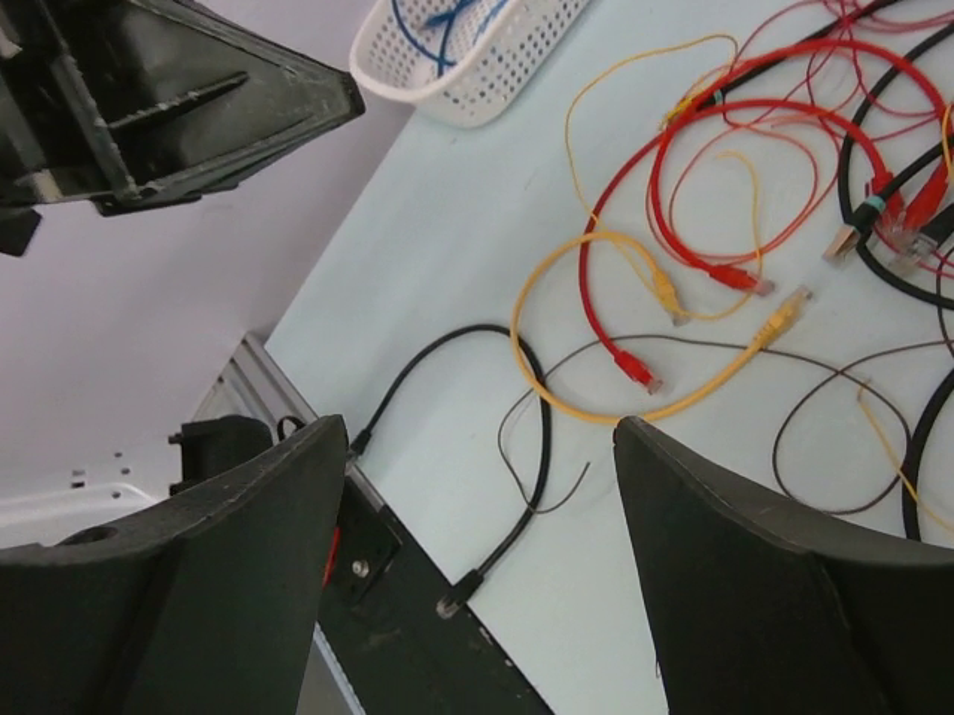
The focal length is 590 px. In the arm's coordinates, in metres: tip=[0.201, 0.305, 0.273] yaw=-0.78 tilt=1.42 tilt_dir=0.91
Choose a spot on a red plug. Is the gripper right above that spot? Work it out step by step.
Red plug: at (637, 371)
Going straight down, the gripper lands at: (752, 561)
Gap right in the image ≈ -0.043 m
Gap up in the image ≈ 0.125 m
Image right, in the arm's axes = (cos(yaw), sin(yaw)) = (cos(-0.78), sin(-0.78)) = (0.711, -0.703)
Image up, in the arm's axes = (-sin(yaw), cos(yaw)) = (0.703, 0.711)
Move = gap right · image right + gap up · image up = -0.043 · (0.711, -0.703) + 0.125 · (0.703, 0.711) = (0.057, 0.119) m
Goal = tip + move = (0.201, 0.305) + (0.057, 0.119) = (0.258, 0.424) m
Length of the move = √(0.057² + 0.119²) = 0.132 m
Lined up (within 0.02 m)? 0.132 ≥ 0.02, so no
